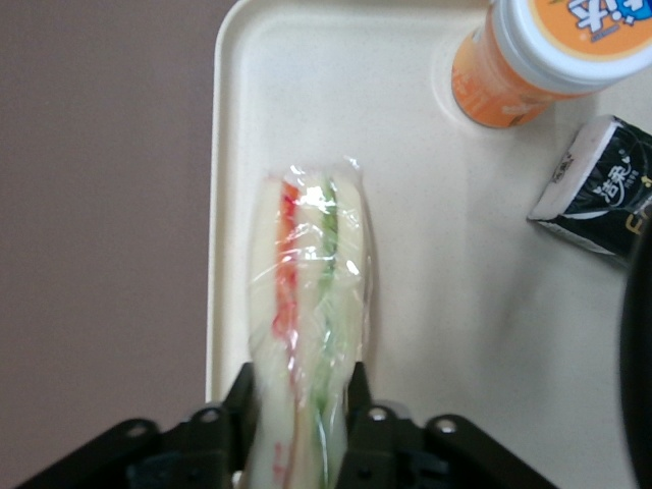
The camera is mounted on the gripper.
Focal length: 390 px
> Which is at a greater distance from the camera, the spot at (327, 111) or the orange bottle at pixel (535, 57)?
Probably the spot at (327, 111).
> Compared with the spot at (432, 70), is the black carton at pixel (600, 188) farther from the camera? True or false?
false
> Find the distance between the orange bottle at pixel (535, 57) and the black carton at pixel (600, 188). No need to be exact.
Roughly 81 millimeters in a straight line.
> need distance the spot at (141, 280) to the spot at (383, 367)
No need to be exact.
approx 141 millimeters
> quick q: the spot at (383, 367) under 400 millimeters from the cam? True or false?
true
